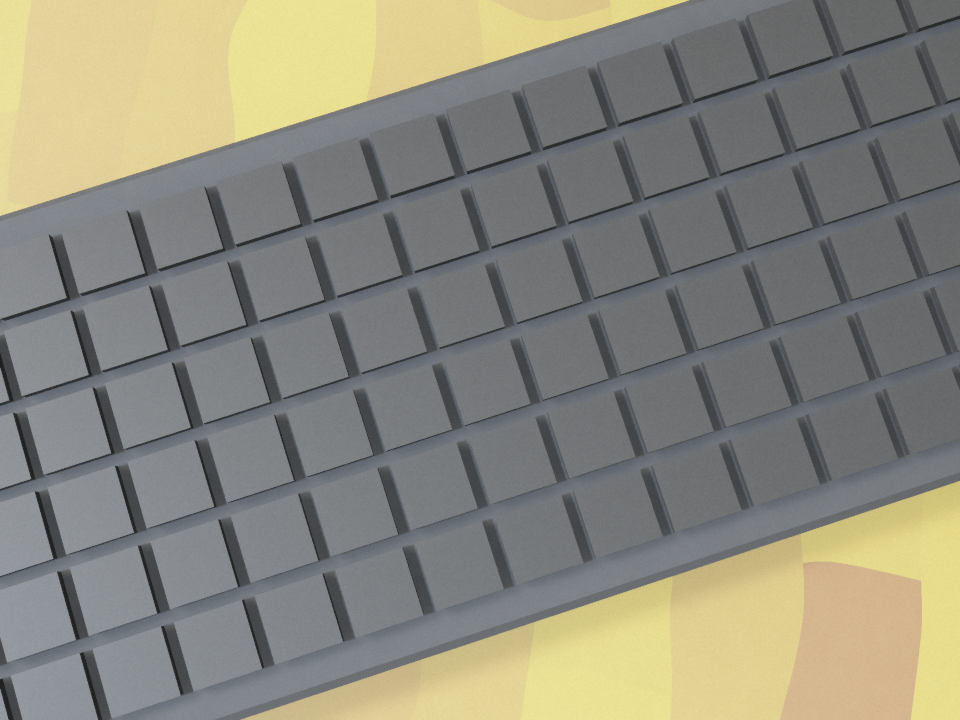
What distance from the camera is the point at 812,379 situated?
29.7cm

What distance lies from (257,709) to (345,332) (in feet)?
0.29

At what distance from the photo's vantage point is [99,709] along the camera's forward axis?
29.0 cm

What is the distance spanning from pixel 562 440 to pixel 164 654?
0.10m

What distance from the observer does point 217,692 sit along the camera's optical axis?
0.29 m

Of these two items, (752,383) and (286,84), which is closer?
(752,383)

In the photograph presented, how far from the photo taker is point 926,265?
0.30 meters

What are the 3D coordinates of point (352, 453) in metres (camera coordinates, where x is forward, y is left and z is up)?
(0.295, 0.029, -0.021)

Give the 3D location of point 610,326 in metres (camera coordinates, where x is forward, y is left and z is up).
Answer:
(0.299, -0.030, 0.008)

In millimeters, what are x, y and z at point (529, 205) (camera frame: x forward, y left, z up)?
(303, -12, 36)

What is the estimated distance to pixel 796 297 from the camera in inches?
11.80

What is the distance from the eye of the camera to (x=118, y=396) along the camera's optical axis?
0.973ft

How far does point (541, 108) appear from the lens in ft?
1.00

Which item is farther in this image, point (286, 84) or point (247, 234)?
point (286, 84)

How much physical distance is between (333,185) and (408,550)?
0.286 feet

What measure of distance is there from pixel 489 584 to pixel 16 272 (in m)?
0.13

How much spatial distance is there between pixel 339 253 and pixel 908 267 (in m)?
0.13

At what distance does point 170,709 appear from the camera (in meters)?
0.29

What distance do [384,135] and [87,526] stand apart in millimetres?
113

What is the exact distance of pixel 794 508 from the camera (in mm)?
296
